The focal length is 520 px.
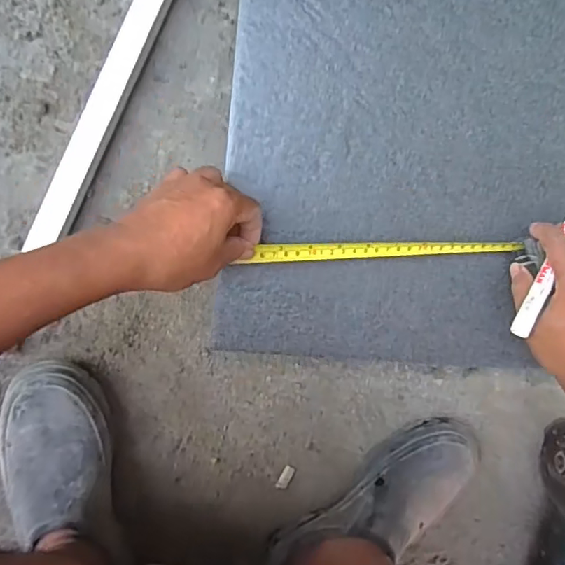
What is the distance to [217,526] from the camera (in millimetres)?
597

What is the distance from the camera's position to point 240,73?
1.478 feet

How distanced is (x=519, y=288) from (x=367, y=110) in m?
0.208

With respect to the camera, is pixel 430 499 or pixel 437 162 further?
pixel 430 499

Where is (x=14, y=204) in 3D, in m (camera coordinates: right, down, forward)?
(-0.261, -0.078, 0.546)

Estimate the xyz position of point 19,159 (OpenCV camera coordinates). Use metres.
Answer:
(-0.255, -0.121, 0.542)

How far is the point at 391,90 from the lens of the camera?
459 millimetres

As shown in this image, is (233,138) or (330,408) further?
(330,408)

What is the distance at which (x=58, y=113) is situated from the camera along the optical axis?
1.773ft

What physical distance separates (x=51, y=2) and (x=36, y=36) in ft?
0.116

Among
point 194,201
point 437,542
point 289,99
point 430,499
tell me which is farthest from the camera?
point 437,542

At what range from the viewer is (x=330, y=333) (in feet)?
1.598

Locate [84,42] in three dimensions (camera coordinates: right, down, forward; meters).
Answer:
(-0.192, -0.237, 0.532)

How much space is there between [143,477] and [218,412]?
10.8 centimetres

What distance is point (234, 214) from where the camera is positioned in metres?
0.378

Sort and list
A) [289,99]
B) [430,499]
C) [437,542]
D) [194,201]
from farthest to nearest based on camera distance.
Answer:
[437,542]
[430,499]
[289,99]
[194,201]

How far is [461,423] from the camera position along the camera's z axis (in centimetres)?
57.3

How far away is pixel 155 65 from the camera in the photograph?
1.764 ft

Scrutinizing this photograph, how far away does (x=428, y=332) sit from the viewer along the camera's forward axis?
49.3 cm

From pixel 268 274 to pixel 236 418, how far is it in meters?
0.195

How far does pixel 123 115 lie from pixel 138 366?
25.7cm

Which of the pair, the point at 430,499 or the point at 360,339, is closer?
the point at 360,339

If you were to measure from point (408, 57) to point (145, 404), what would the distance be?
43.6 cm
